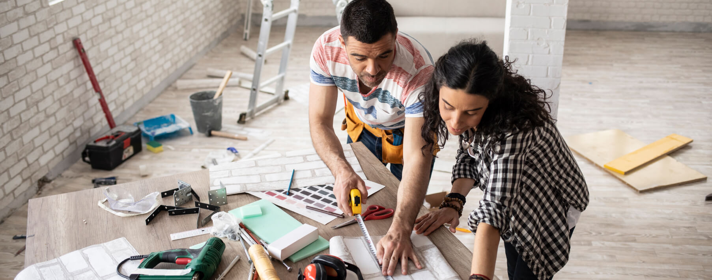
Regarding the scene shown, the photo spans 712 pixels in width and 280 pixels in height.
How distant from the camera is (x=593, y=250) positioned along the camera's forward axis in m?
2.63

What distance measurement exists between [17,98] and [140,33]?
1559 mm

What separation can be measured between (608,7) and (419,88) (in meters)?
6.05

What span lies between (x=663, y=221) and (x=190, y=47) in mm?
4611

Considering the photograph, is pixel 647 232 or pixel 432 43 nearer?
pixel 647 232

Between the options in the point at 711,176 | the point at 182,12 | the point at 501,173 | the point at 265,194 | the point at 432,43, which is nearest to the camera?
the point at 501,173

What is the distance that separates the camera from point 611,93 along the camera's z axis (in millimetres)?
4746

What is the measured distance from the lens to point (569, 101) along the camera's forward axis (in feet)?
15.1

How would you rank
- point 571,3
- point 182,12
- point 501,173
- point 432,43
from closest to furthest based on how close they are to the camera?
point 501,173, point 432,43, point 182,12, point 571,3

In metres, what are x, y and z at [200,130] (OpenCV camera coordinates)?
(-1.22, -0.07, 3.96)

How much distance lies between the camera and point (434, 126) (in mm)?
1386

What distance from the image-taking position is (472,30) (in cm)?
440

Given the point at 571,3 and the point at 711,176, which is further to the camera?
the point at 571,3

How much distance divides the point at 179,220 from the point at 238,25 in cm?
586

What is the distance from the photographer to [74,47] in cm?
351

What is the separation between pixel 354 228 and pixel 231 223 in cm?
35

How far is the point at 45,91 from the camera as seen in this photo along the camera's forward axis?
128 inches

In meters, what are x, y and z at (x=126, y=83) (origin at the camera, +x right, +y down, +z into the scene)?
(-1.91, -0.47, 4.20)

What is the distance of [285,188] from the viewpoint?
1.65 m

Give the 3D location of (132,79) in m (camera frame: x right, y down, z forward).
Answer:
(-1.90, -0.52, 4.29)

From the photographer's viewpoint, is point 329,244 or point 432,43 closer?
point 329,244

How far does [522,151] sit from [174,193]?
103 cm

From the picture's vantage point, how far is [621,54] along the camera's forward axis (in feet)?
19.1
